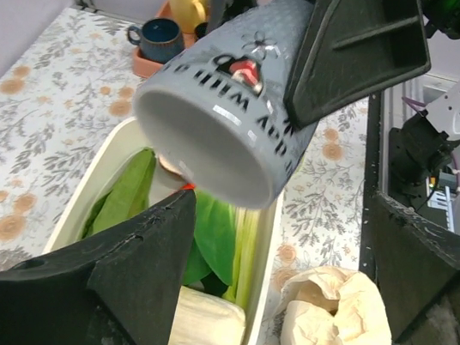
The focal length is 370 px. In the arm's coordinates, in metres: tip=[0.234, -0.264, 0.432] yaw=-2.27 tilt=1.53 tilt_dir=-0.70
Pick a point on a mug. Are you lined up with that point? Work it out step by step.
Mug: at (211, 114)
Going straight down, the gripper lands at: (279, 198)
Gap right in the picture ~ -0.028 m
Gap up in the picture ~ 0.007 m
Picture right, in the arm's axes = (cos(yaw), sin(yaw)) = (cos(-2.27), sin(-2.27)) = (-0.644, -0.765)
Picture up, in the arm's axes = (-sin(yaw), cos(yaw)) = (0.765, -0.644)
Move = gap right * picture right + gap up * picture up = -0.028 * (-0.644, -0.765) + 0.007 * (0.765, -0.644) = (0.023, 0.017) m
Target = tip + move = (0.234, -0.264) + (0.023, 0.017) = (0.257, -0.247) m
Length of the move = sqrt(0.023**2 + 0.017**2) = 0.029 m
Lined up (within 0.02 m)? 0.029 >= 0.02, so no
